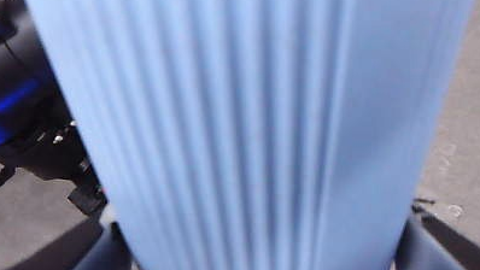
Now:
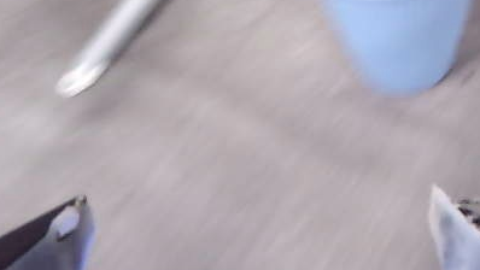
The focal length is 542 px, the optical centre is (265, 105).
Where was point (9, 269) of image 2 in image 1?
on the gripper
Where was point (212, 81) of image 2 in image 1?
hidden
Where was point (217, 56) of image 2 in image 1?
hidden
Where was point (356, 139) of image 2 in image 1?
out of view
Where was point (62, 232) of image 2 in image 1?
on the gripper
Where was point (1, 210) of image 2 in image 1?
out of view
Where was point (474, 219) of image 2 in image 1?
on the gripper
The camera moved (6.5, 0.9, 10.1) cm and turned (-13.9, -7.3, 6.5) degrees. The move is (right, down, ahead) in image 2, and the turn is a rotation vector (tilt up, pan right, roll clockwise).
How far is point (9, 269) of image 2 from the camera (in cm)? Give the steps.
Same point in image 1: it moves with the camera, so can't triangulate
Depth ≈ 8.1 cm
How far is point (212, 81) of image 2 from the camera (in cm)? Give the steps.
Same point in image 1: hidden, so can't triangulate
Depth ≈ 36.0 cm
